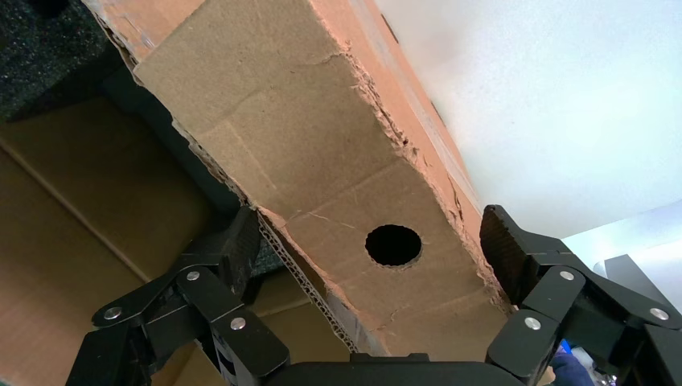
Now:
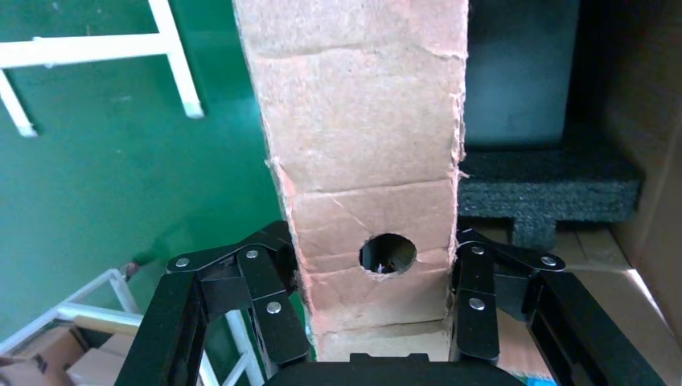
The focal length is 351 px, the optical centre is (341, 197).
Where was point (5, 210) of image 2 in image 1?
out of view
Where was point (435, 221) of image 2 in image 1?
moved
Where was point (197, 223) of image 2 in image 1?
hidden
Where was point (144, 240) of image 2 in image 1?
hidden
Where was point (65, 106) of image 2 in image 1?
out of view
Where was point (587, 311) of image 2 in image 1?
on the gripper
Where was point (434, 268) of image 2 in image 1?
moved
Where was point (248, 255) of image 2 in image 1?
on the gripper
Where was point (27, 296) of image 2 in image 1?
out of view
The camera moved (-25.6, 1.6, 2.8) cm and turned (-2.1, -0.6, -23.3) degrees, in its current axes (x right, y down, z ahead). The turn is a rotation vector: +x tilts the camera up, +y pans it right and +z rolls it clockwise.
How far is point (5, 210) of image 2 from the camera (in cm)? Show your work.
Match in image 1: out of view, so can't triangulate
Depth by eye ≈ 189.7 cm
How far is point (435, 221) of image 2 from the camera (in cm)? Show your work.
Match in image 1: it moved, so can't triangulate
Depth by eye ≈ 11.1 cm
